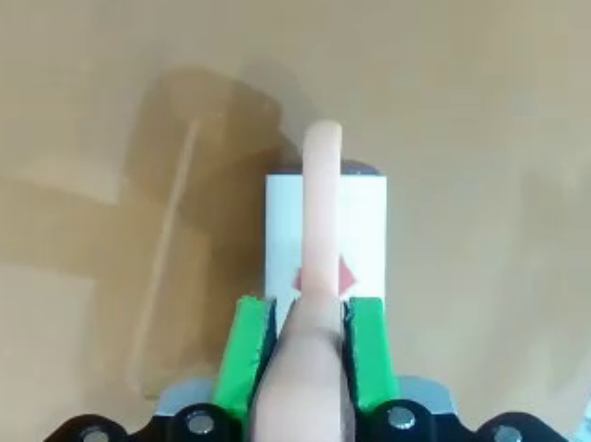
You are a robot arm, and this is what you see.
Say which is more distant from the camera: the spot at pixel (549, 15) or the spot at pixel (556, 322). spot at pixel (556, 322)
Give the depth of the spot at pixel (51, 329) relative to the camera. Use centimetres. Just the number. 20
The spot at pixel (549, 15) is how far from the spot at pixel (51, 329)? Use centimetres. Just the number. 38
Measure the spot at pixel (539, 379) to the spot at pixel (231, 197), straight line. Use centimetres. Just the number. 44
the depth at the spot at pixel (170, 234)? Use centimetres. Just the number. 23
